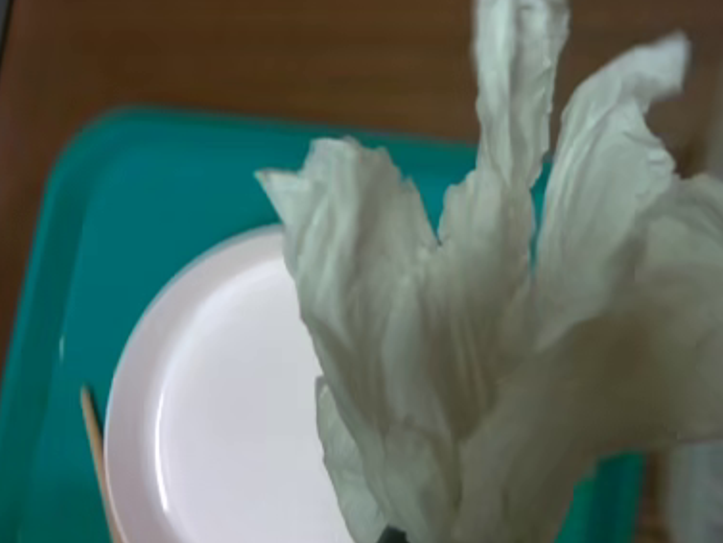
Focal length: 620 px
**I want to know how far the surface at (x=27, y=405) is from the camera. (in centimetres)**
33.5 centimetres.

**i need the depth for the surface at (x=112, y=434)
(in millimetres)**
300 millimetres.

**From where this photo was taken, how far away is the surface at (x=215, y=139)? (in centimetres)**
32.3 centimetres.

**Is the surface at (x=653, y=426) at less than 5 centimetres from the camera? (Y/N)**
N.

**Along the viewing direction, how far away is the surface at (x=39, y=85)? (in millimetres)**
369 millimetres.

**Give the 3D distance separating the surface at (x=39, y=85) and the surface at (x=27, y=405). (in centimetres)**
17.4 centimetres.

